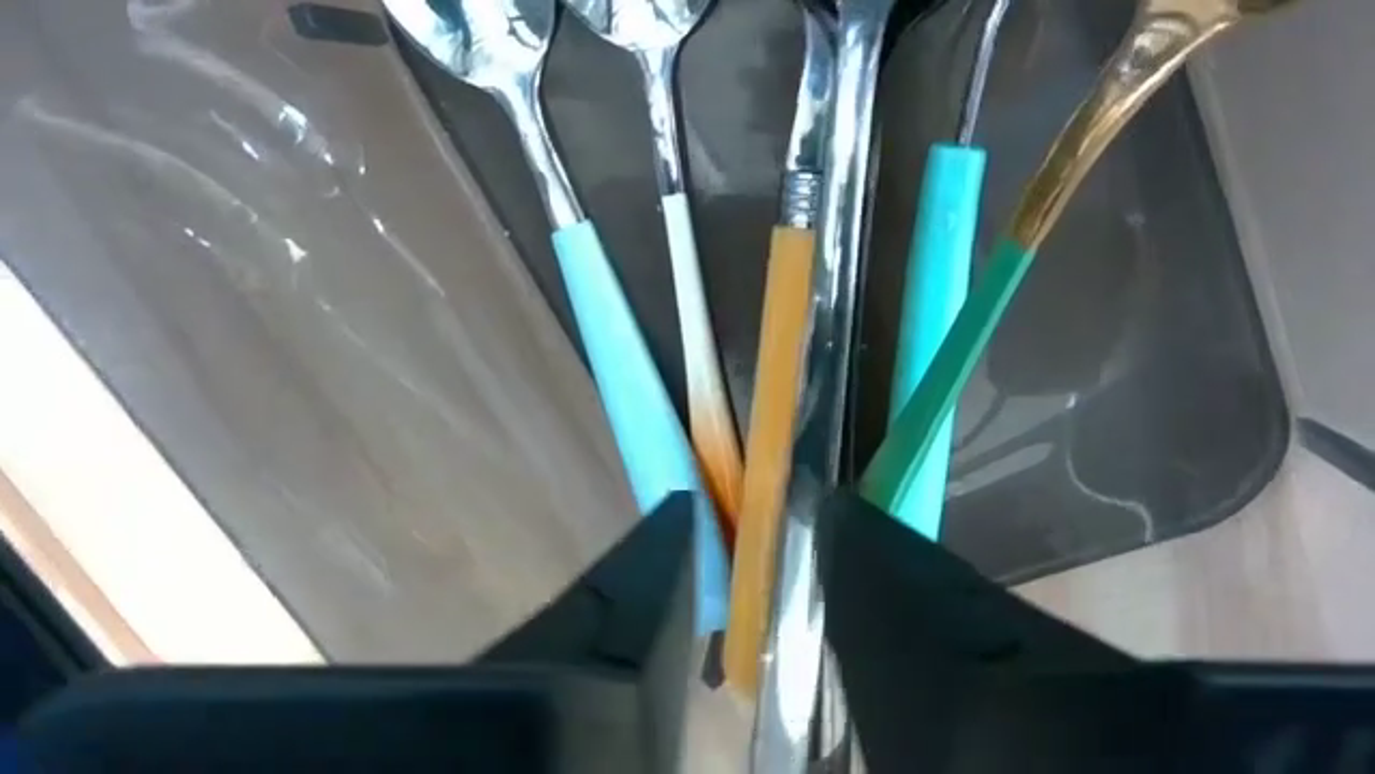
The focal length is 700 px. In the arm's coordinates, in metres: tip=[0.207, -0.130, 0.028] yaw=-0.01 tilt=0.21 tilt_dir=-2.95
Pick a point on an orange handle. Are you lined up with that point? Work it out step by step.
Orange handle: at (772, 388)
Where the gripper would land: (763, 490)
Gap right in the image ≈ 0.000 m
Gap up in the image ≈ 0.016 m
Image right, in the arm's axes = (cos(yaw), sin(yaw)) = (cos(-0.01), sin(-0.01)) = (1.000, -0.010)
Image up, in the arm's axes = (-sin(yaw), cos(yaw)) = (0.010, 1.000)
Move = gap right · image right + gap up · image up = 0.000 · (1.000, -0.010) + 0.016 · (0.010, 1.000) = (0.000, 0.016) m
New position = tip + move = (0.207, -0.130) + (0.000, 0.016) = (0.207, -0.114) m
Length of the move = √(0.000² + 0.016²) = 0.016 m
Lined up (within 0.02 m)? 0.016 < 0.02, so yes
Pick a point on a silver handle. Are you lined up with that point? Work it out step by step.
Silver handle: at (823, 323)
Where the gripper would land: (763, 490)
Gap right in the image ≈ 0.008 m
Gap up in the image ≈ 0.026 m
Image right, in the arm's axes = (cos(yaw), sin(yaw)) = (cos(-0.01), sin(-0.01)) = (1.000, -0.010)
Image up, in the arm's axes = (-sin(yaw), cos(yaw)) = (0.010, 1.000)
Move = gap right · image right + gap up · image up = 0.008 · (1.000, -0.010) + 0.026 · (0.010, 1.000) = (0.008, 0.026) m
New position = tip + move = (0.207, -0.130) + (0.008, 0.026) = (0.215, -0.104) m
Length of the move = √(0.008² + 0.026²) = 0.027 m
Lined up (within 0.02 m)? 0.027 ≥ 0.02, so no
